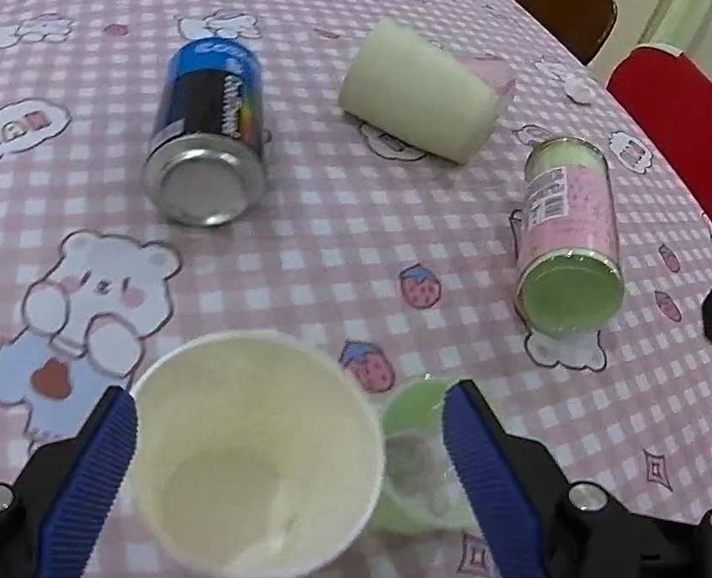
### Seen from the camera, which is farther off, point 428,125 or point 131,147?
point 428,125

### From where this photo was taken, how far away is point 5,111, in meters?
0.291

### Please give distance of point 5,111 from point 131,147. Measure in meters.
0.105

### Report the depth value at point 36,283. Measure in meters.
0.229

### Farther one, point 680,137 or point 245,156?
point 680,137

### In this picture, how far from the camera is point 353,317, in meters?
0.279

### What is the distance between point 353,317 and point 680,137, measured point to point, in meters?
0.704

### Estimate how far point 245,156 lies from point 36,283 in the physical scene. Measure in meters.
0.126

